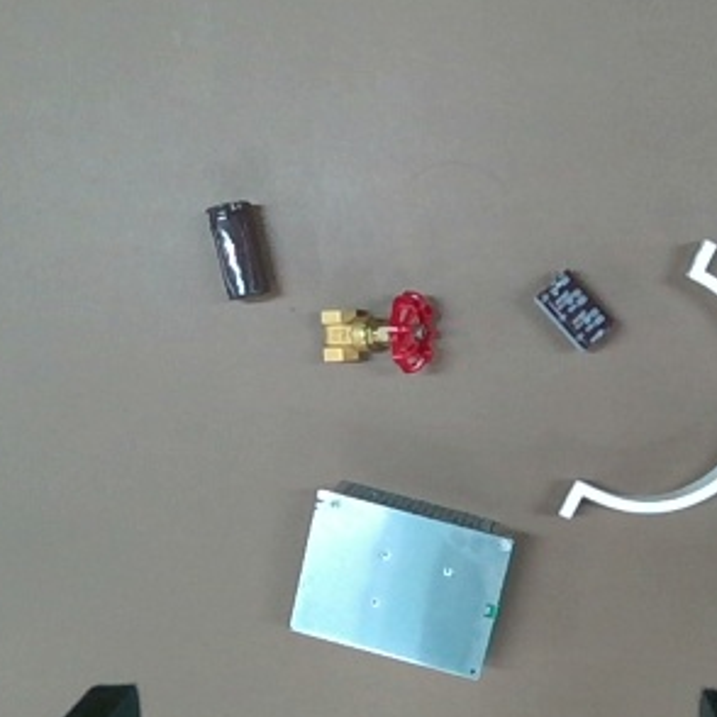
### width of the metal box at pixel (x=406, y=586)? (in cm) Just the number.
13.0

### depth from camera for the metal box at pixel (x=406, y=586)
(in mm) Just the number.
612

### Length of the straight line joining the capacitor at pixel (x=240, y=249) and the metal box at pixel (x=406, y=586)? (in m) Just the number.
0.243

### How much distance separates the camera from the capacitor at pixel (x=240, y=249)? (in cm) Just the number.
61.1

